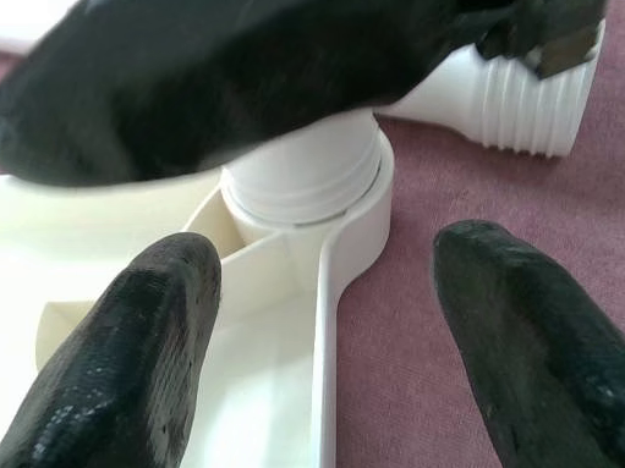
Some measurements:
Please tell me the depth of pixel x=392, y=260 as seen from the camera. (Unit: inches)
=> 6.3 in
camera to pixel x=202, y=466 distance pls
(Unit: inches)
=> 5.2 in
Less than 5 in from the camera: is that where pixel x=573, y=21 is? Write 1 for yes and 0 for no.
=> 1
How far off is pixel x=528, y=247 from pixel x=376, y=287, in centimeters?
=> 7.5 cm
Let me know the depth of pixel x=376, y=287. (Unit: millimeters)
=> 155 mm
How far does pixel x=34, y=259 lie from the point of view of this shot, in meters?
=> 0.180 m
